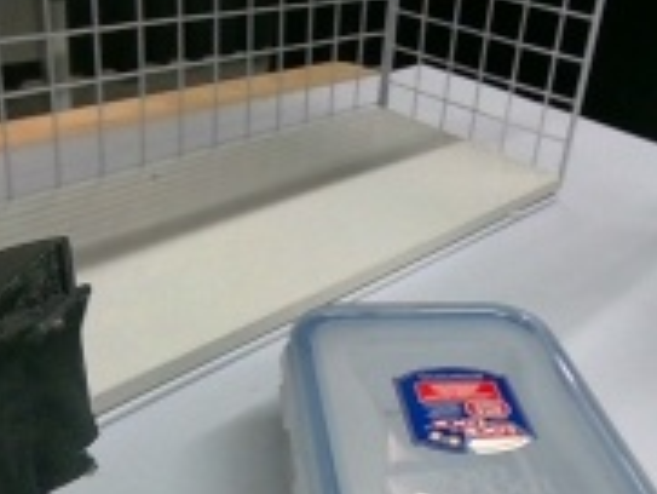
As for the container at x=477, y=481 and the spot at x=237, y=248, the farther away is the spot at x=237, y=248.
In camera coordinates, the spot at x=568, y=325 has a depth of 0.372 metres.
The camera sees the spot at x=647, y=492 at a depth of 0.206 metres.
